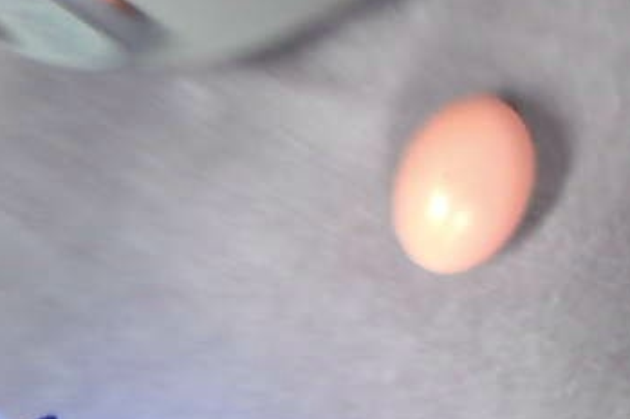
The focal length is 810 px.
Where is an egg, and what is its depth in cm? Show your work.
Position in the image: (464, 183)
Edge pixels: (422, 266), (504, 103)
Span in pixels = sqrt((504 - 422)^2 + (266 - 103)^2) = 182 px
Actual span ≈ 5.8 cm
Depth = focal length * actual span / span in pixels = 810 * 5.8 / 182 = 25.8 cm
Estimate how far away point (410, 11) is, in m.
0.301
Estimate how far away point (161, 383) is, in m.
0.321
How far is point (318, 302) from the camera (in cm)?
30.4
